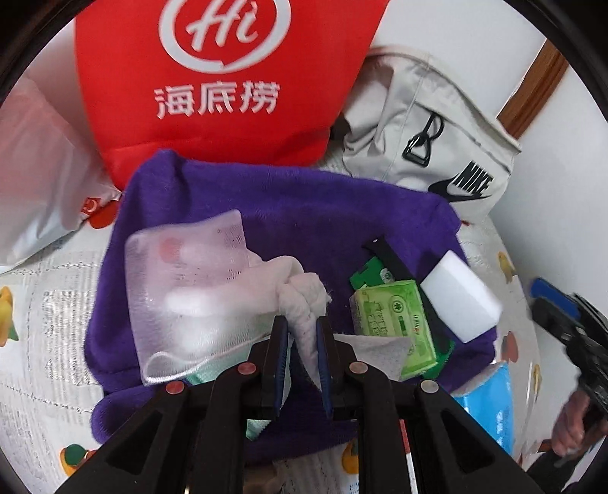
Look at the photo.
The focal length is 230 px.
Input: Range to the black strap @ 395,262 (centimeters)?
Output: Around 21.4 cm.
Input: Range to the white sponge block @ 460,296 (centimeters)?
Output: Around 16.9 cm.
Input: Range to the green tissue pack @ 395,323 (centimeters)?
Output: Around 15.4 cm.
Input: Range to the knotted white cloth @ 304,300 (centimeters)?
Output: Around 12.0 cm.
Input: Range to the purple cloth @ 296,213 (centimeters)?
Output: Around 21.0 cm.
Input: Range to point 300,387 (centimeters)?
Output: Around 13.6 cm.
